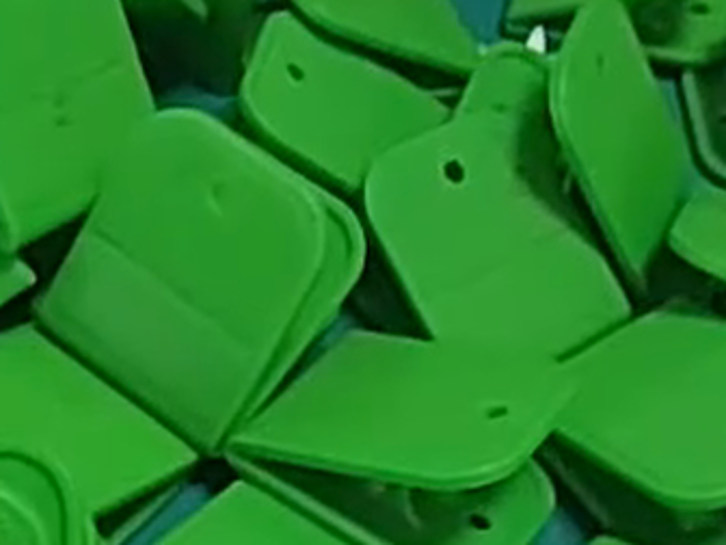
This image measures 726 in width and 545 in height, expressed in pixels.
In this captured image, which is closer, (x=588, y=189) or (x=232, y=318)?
(x=232, y=318)

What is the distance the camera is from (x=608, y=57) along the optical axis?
0.377 m

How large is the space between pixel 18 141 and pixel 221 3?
0.084 metres

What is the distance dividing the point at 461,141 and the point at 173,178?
0.072 metres

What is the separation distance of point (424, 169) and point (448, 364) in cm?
4.9

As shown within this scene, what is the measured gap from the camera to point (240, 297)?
321mm

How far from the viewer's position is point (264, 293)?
31.9 cm

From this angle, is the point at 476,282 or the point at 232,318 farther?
the point at 476,282

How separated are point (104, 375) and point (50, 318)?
1.6 cm

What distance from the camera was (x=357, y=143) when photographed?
1.215 feet

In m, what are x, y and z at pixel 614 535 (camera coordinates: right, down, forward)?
(0.049, 0.052, 0.342)

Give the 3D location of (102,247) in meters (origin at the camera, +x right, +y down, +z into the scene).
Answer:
(-0.051, -0.005, 0.334)

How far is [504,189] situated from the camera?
0.369 metres

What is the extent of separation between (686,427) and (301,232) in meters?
0.083

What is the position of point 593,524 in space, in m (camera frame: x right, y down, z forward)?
(0.045, 0.049, 0.342)

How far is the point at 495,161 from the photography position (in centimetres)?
37.0

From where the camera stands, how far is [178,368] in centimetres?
32.7

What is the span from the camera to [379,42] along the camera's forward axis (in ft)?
1.283

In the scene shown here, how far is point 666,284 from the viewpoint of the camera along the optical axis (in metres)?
0.379

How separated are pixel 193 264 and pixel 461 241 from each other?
64 millimetres
